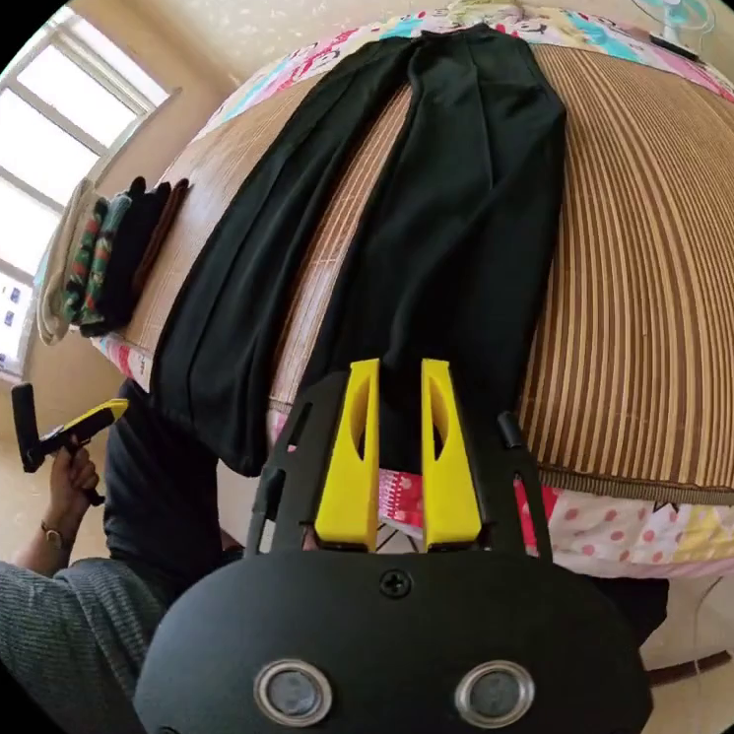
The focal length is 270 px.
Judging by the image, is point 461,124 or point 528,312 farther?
point 461,124

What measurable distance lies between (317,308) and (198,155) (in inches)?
35.70

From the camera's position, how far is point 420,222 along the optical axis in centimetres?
19.3

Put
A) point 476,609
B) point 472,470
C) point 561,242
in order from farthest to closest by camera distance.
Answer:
point 561,242
point 472,470
point 476,609

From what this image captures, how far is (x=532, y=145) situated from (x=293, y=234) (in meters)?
0.244

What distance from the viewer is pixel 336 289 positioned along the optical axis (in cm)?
20.6

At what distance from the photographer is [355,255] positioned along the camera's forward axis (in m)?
0.207

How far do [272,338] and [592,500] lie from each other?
261 millimetres

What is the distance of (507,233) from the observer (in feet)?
0.528

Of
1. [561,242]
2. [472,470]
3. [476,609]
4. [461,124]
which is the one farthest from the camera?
[461,124]

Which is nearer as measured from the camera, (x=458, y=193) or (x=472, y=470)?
(x=472, y=470)

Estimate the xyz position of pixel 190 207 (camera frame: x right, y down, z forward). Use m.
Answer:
(-0.383, -0.336, 0.466)

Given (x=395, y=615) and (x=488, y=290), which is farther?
(x=488, y=290)

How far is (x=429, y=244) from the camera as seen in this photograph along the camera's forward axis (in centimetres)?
18.7

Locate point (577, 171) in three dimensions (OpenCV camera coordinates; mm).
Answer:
(177, -170, 156)

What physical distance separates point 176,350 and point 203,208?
1.006 feet

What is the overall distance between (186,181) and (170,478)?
27.33 inches

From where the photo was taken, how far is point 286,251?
0.257 meters

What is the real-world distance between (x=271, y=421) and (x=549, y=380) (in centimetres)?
20.6

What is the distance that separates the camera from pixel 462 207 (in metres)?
0.184

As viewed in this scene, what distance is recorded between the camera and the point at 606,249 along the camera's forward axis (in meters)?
0.136

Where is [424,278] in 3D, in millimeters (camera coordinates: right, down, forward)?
(37, -59, 174)

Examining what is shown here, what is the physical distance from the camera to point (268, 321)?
0.233 meters
